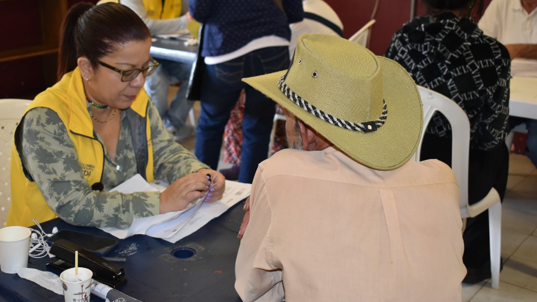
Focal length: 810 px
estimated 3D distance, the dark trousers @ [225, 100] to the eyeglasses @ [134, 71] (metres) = 0.92
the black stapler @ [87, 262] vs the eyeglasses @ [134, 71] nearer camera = black stapler
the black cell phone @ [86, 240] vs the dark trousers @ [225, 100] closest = black cell phone
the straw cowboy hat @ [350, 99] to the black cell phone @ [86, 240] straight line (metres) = 0.59
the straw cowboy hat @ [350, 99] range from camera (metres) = 1.32
